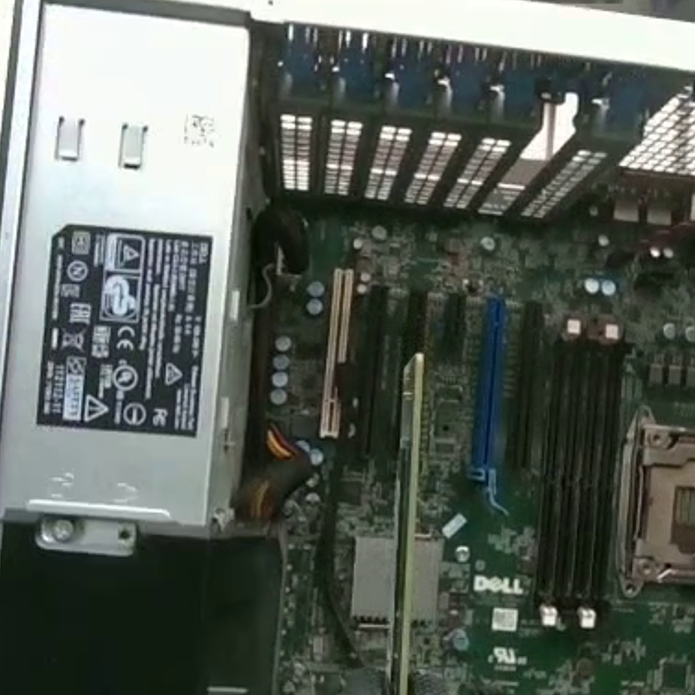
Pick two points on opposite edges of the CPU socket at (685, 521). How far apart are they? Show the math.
Physical span ≈ 8.4 cm
Opposite edges: (681, 585), (692, 429)
Span in the image = √((692 − 681)² + (585 − 429)²) = 156 px
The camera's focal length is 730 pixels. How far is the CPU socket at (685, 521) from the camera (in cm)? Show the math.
Depth = focal length × physical span / span in the image = 730 × 8.4 / 156 = 39.3 cm
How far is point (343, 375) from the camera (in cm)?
35.7
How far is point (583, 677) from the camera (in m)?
0.387
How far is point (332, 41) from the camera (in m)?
0.242
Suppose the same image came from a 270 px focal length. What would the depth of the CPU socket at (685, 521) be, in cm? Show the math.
Depth = focal length × physical span / span in the image = 270 × 8.4 / 156 = 14.5 cm
